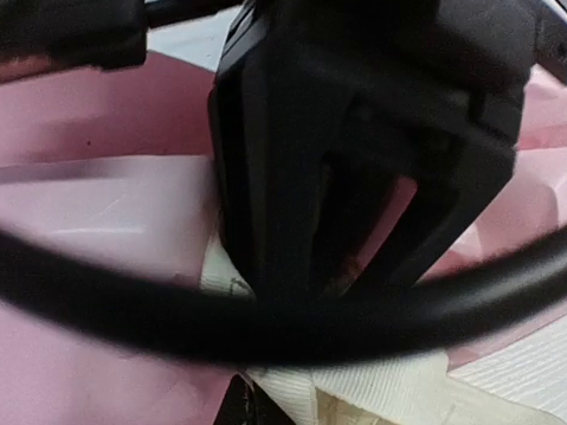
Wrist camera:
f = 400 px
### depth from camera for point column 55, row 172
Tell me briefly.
The distance from the camera to point column 55, row 172 is 9.0 centimetres.

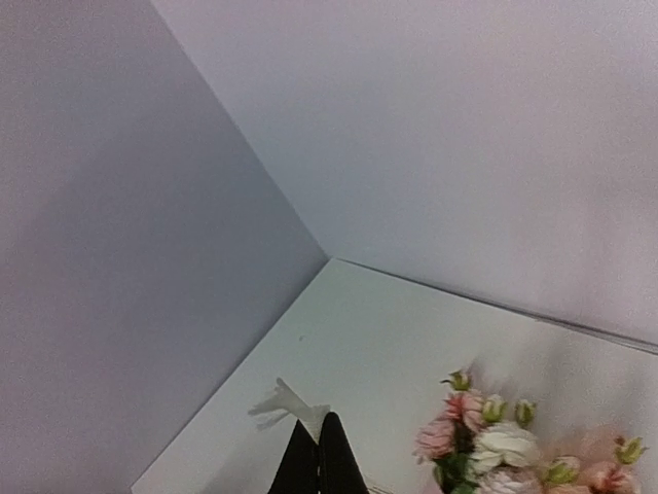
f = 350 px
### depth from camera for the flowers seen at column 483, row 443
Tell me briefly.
The distance from the camera to the flowers seen at column 483, row 443 is 29.9 centimetres.

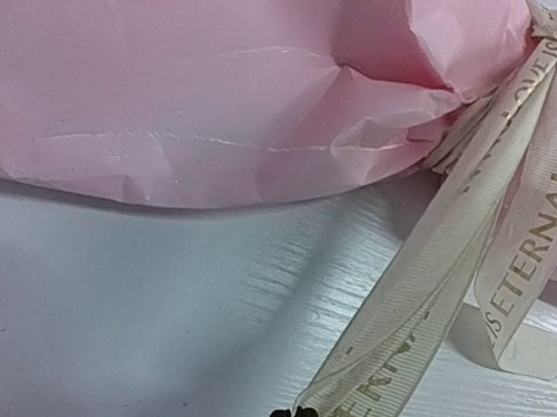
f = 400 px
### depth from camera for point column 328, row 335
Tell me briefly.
The distance from the camera to point column 328, row 335 is 13.6 centimetres.

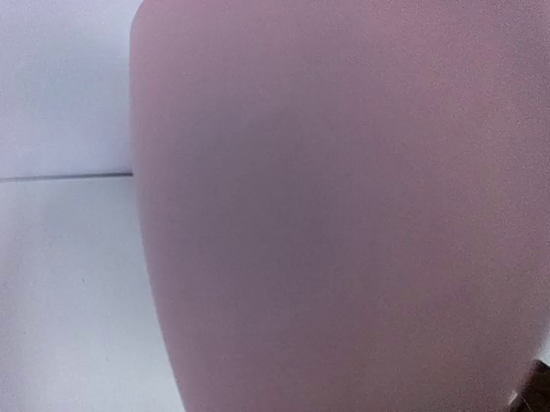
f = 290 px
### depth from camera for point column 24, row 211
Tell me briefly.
The distance from the camera to point column 24, row 211 is 32.6 centimetres.

